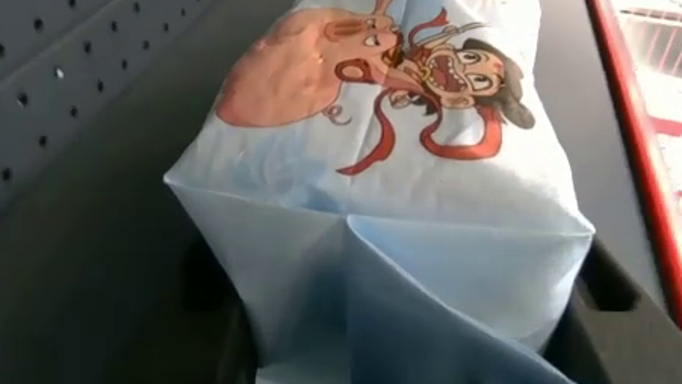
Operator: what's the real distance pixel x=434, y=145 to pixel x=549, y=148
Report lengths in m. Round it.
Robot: 0.02 m
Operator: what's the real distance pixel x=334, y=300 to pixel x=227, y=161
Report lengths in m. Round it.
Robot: 0.03 m
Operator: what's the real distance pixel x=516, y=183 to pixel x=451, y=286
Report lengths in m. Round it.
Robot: 0.02 m
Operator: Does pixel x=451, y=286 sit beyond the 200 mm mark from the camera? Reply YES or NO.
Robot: NO
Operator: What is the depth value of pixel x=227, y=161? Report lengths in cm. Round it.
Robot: 8 cm
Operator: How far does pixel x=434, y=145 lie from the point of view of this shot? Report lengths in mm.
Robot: 79 mm
